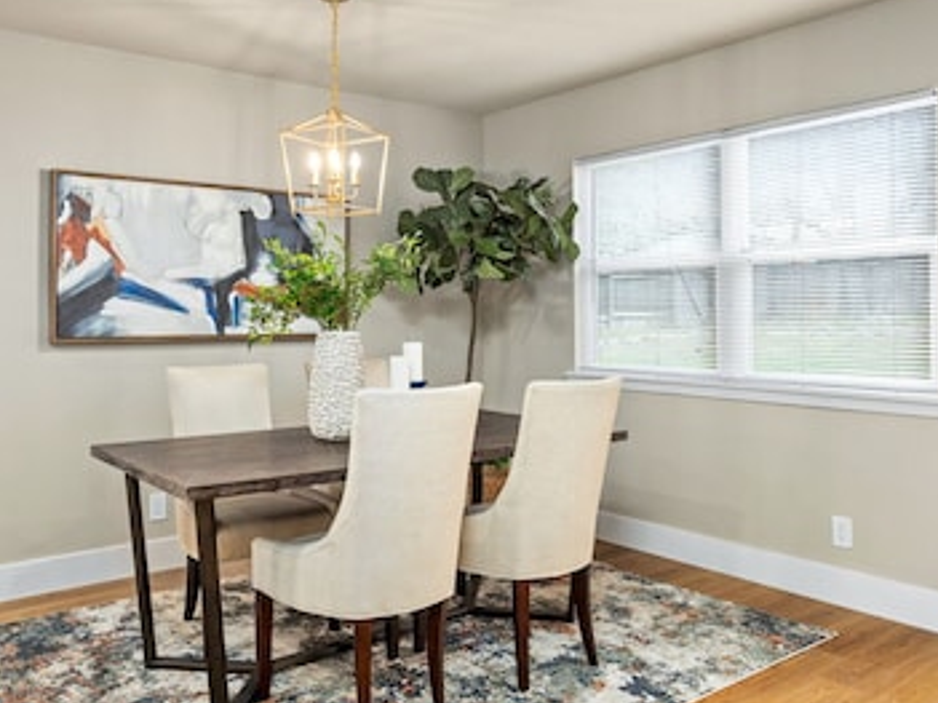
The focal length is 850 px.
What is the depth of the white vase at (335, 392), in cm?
293.9
